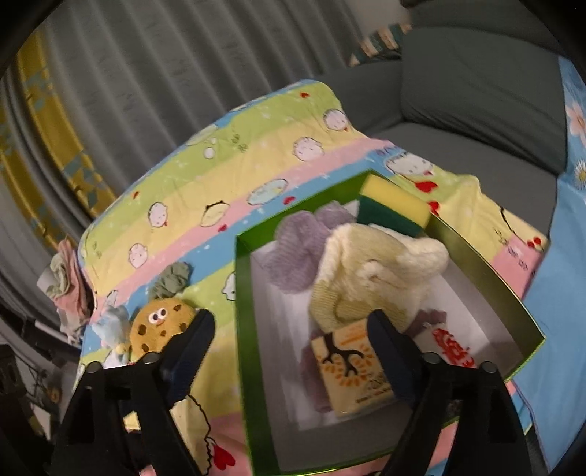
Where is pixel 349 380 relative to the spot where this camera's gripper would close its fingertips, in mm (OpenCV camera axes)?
(40, 54, 8)

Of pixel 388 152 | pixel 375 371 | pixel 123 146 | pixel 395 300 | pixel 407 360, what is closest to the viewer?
pixel 407 360

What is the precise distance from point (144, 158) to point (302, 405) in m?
1.071

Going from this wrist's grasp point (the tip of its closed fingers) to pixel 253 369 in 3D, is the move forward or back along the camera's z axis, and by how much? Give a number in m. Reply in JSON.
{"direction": "forward", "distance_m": 0.036}

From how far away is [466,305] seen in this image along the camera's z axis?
15.9cm

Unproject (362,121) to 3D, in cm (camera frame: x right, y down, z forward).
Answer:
(21.5, -39.0, 57.5)

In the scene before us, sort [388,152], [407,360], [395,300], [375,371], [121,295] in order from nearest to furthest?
[407,360], [375,371], [395,300], [388,152], [121,295]

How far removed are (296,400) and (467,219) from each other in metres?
0.298

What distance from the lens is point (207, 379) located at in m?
0.236

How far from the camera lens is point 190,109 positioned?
2.566 feet

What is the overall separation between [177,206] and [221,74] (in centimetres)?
68.9

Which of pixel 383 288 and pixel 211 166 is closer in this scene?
pixel 383 288

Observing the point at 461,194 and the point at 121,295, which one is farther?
the point at 121,295

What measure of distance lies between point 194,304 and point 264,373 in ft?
0.720

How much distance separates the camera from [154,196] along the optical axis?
544 mm

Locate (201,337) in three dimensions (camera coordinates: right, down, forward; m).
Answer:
(-0.040, 0.039, 0.091)

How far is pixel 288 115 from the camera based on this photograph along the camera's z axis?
53.2 centimetres

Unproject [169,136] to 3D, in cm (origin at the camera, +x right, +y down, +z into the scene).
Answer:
(-53.2, -50.1, 79.0)

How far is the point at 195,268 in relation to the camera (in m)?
0.420

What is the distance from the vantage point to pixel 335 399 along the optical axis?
5.16 inches

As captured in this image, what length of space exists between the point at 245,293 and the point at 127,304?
441 millimetres

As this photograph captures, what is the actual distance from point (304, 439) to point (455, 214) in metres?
0.318

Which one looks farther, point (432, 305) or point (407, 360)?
point (432, 305)

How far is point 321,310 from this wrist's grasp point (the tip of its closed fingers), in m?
0.063

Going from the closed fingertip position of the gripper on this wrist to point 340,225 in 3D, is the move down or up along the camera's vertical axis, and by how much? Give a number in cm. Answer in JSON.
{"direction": "up", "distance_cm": 6.1}

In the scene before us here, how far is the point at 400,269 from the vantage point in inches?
6.54

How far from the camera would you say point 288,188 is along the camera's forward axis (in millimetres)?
476
